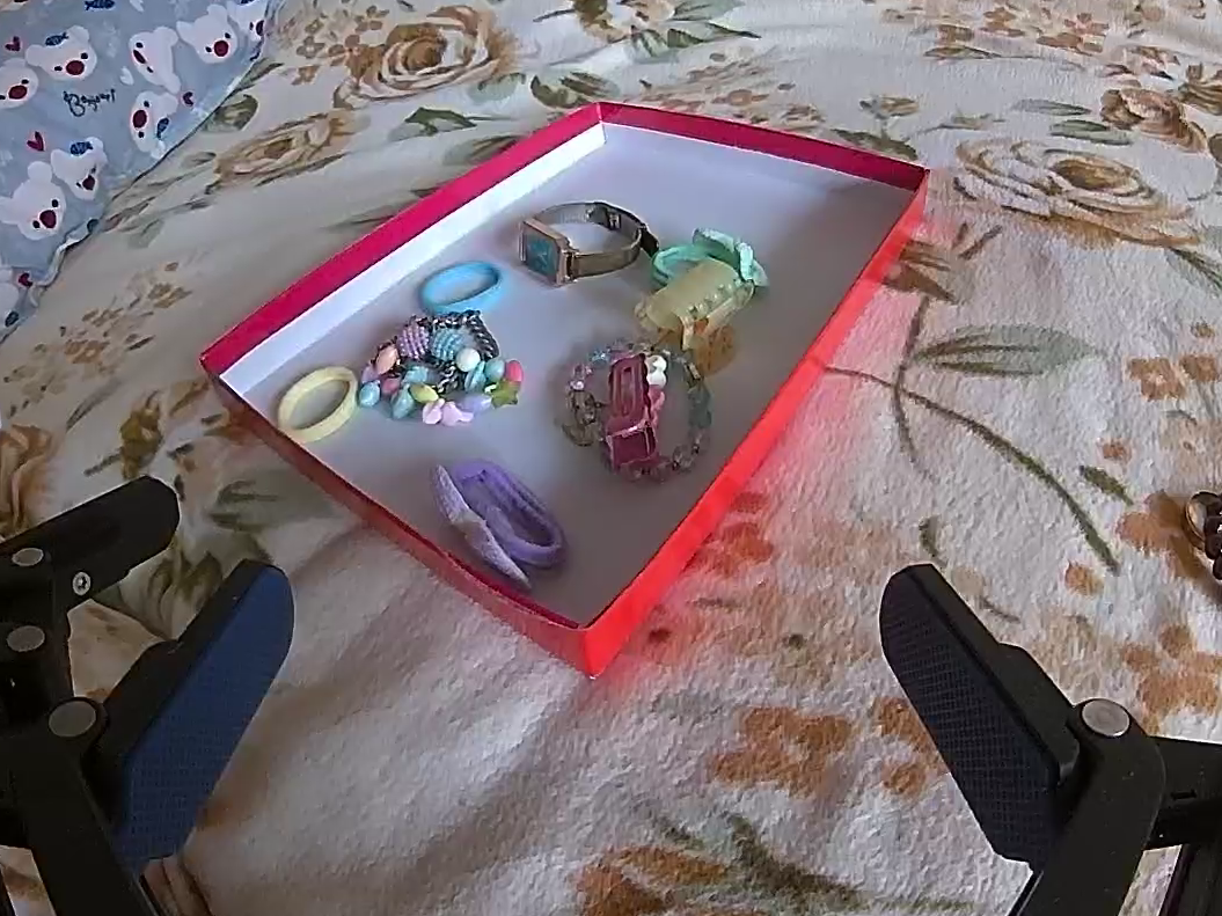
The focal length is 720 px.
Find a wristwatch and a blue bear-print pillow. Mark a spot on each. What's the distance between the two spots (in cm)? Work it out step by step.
Wristwatch: at (543, 254), depth: about 32.6 cm
Blue bear-print pillow: at (74, 77), depth: about 52.0 cm
Difference in the image plane: about 52.2 cm
Depth difference = 52.0 - 32.6 = 19.4 cm
Straight-line distance = sqrt(difference in the image plane^2 + depth difference^2) = sqrt(52.2^2 + 19.4^2) = 55.7 cm
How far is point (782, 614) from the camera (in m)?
0.18
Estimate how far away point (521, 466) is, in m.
0.25
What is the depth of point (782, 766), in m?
0.15
